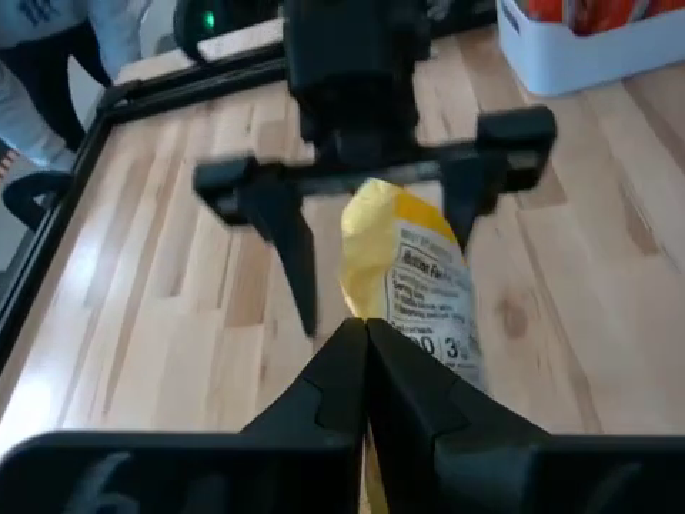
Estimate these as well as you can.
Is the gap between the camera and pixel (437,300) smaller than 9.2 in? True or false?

True.

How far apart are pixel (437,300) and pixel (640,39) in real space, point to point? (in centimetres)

43.1 cm.

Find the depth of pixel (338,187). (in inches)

9.6 in.

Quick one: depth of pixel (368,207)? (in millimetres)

135 mm.

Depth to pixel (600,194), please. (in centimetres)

38.5 cm.

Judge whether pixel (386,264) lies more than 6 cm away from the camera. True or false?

True.

